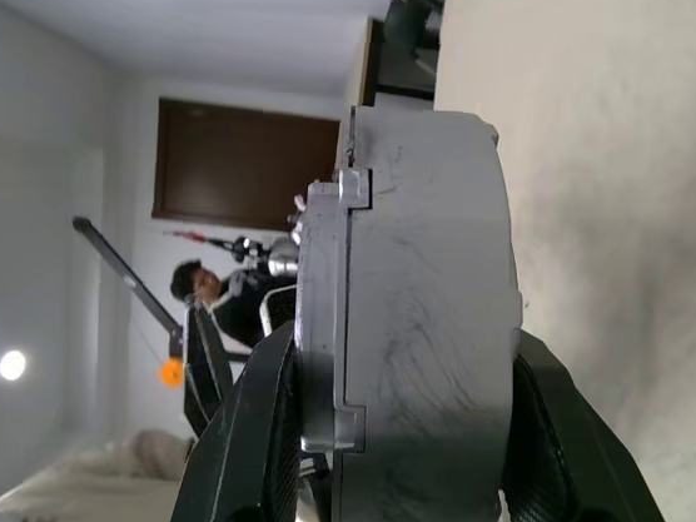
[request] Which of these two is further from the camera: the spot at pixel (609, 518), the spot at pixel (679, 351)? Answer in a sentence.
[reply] I'd go with the spot at pixel (679, 351).
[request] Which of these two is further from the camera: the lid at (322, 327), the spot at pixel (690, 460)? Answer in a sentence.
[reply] I'd go with the spot at pixel (690, 460).
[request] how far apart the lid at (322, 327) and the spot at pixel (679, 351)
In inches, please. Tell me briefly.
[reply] 6.5 inches or so.
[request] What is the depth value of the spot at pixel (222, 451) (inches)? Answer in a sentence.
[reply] I'd say 2.6 inches.
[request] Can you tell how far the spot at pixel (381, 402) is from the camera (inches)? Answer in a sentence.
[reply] That's 2.8 inches.
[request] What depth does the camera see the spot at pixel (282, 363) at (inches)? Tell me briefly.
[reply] Estimated at 3.1 inches.
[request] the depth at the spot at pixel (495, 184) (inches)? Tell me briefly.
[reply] Depth: 3.2 inches.
